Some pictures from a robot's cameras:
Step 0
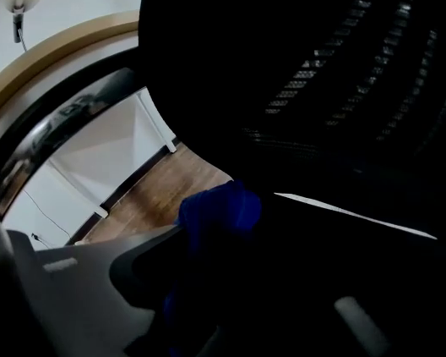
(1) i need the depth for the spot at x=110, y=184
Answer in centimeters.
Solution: 88.6
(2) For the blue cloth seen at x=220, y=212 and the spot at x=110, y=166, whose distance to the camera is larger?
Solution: spot at x=110, y=166
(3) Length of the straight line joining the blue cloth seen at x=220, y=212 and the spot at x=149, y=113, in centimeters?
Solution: 120.6
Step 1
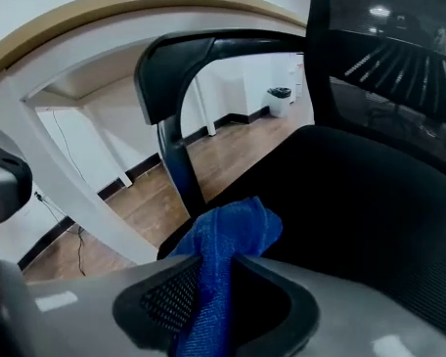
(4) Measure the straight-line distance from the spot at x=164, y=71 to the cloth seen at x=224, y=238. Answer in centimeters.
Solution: 15.4
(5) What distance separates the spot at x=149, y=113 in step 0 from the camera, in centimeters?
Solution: 93.7
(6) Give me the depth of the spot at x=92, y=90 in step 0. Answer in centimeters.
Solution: 4.7
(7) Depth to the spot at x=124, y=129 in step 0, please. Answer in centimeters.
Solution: 84.7
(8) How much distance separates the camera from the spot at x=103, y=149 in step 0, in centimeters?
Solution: 75.9
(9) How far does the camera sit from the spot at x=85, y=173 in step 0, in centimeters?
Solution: 68.4
